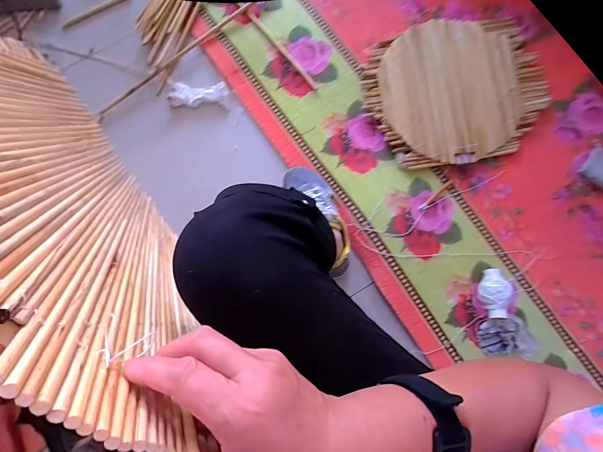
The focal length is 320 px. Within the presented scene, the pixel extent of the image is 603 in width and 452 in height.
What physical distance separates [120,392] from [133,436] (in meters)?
0.025

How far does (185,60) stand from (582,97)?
0.994 metres

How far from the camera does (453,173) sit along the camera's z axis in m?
0.709

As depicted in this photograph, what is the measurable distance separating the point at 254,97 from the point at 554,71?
0.740 m

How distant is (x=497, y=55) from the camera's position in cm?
73.0

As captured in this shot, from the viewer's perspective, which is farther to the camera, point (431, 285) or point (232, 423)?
point (431, 285)

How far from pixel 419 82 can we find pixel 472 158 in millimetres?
209

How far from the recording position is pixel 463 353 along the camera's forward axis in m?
0.675

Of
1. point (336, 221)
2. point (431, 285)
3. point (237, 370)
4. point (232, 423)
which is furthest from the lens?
point (431, 285)

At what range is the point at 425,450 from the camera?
0.675 feet

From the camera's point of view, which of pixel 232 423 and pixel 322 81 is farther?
pixel 322 81

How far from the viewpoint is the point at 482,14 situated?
75.6cm

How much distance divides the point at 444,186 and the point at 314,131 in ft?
1.046

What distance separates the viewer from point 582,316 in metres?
0.703

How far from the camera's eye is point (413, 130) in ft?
2.313

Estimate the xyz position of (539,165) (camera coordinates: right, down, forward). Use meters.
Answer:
(0.523, -0.132, 0.699)

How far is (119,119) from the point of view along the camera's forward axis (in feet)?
2.409

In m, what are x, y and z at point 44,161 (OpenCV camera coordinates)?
(-0.235, -0.059, 0.291)

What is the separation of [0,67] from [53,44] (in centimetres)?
57.6

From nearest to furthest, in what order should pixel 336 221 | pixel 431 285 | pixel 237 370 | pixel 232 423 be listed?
pixel 232 423
pixel 237 370
pixel 336 221
pixel 431 285

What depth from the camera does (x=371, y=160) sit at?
0.716 meters

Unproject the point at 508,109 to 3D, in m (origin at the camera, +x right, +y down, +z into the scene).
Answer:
(0.458, -0.259, 0.706)

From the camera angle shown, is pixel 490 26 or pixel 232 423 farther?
pixel 490 26
